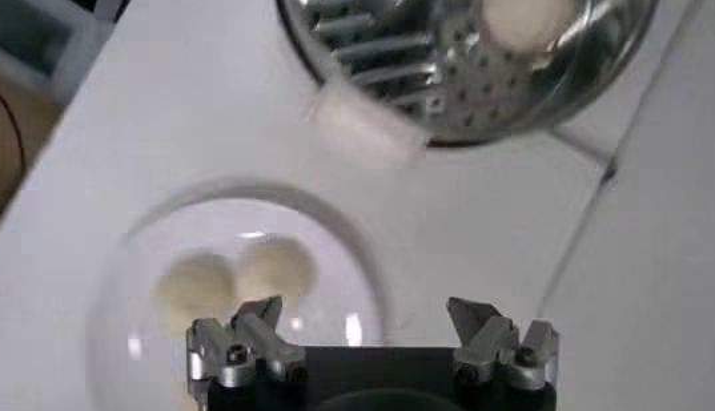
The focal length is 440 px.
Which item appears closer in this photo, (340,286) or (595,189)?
(340,286)

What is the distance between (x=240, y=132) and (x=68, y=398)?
1.096ft

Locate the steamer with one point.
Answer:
(368, 9)

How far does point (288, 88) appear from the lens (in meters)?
0.479

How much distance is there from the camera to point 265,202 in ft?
1.532

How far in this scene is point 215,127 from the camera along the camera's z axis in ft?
1.535

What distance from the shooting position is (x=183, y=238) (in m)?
0.457

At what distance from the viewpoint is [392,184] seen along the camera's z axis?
19.74 inches

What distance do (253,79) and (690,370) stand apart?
641 millimetres

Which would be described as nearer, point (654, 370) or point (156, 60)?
point (156, 60)

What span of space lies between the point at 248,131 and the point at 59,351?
1.000ft

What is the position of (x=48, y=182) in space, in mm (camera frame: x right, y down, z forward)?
(-322, -24, 442)

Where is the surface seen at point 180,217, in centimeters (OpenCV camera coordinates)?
(-18.9, 1.3, 45.9)

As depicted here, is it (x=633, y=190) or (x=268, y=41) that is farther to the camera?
(x=633, y=190)

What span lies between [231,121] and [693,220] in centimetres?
57.6

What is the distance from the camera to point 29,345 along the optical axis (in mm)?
440

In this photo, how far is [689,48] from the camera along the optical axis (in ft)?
1.783

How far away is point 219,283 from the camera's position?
18.24 inches
